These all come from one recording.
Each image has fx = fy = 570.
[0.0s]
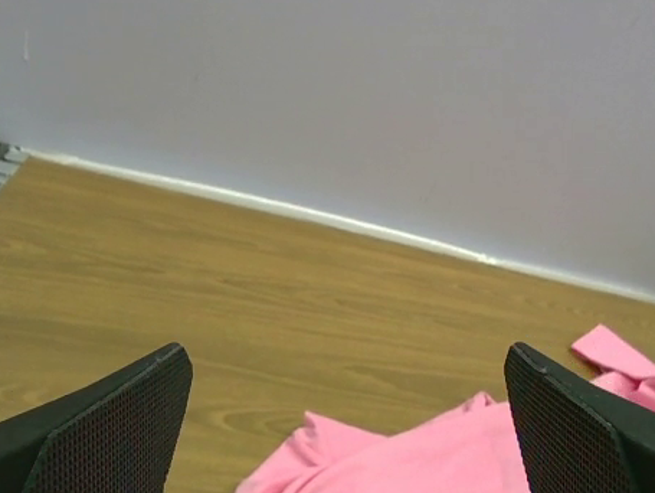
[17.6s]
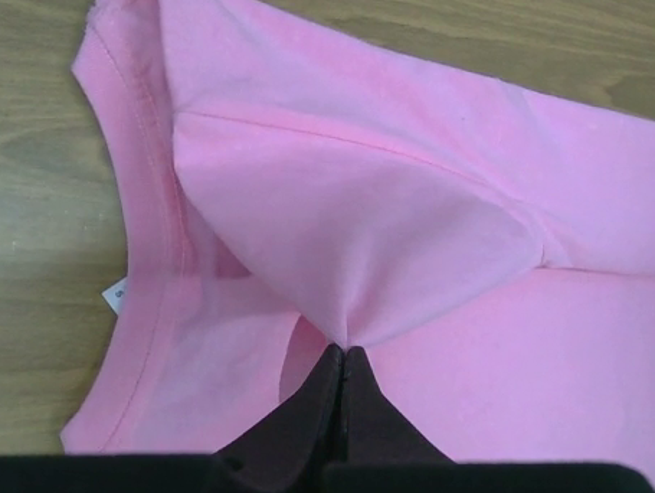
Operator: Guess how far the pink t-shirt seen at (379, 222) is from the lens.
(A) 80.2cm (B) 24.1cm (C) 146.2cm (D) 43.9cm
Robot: B
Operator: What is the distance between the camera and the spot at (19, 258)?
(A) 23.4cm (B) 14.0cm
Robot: A
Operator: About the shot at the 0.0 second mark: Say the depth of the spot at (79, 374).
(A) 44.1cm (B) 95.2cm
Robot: A
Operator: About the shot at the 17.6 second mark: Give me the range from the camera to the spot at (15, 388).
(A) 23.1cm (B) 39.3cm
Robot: A
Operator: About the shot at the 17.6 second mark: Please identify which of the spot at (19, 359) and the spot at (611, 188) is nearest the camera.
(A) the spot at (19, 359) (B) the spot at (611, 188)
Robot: A
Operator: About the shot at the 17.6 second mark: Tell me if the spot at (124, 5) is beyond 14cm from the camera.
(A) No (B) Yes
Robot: B
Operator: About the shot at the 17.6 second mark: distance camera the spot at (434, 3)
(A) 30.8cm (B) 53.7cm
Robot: A
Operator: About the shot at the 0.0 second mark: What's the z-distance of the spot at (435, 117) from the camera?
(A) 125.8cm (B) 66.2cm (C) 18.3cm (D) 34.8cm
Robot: B
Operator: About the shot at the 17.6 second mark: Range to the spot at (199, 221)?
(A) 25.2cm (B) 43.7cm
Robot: A
